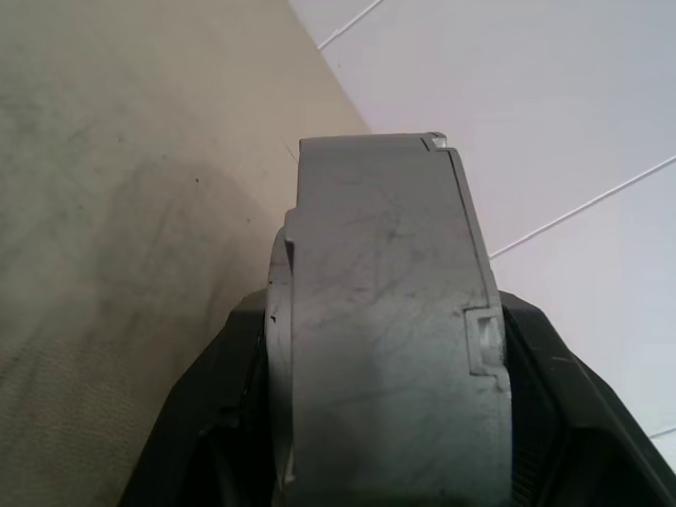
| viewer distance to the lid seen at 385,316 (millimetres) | 68 |
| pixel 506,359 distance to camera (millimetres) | 65 |
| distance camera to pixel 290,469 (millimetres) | 60 |
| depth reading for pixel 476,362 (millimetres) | 64 |
